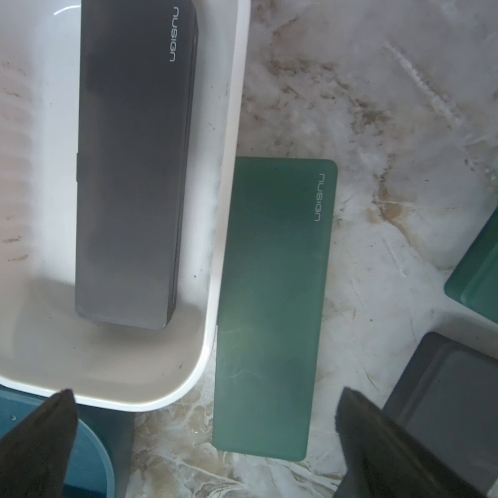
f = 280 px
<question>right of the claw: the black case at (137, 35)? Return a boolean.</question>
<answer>false</answer>
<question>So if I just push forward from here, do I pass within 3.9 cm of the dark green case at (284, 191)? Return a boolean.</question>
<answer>false</answer>
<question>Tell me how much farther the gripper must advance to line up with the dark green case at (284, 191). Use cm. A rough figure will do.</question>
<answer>approximately 11 cm</answer>
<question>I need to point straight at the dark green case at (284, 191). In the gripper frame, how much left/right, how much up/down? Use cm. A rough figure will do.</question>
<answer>right 5 cm and up 4 cm</answer>
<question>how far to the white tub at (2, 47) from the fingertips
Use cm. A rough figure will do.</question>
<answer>approximately 23 cm</answer>
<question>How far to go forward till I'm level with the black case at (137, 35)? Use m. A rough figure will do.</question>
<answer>approximately 0.14 m</answer>
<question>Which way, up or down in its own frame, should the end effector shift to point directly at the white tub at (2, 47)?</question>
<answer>up</answer>
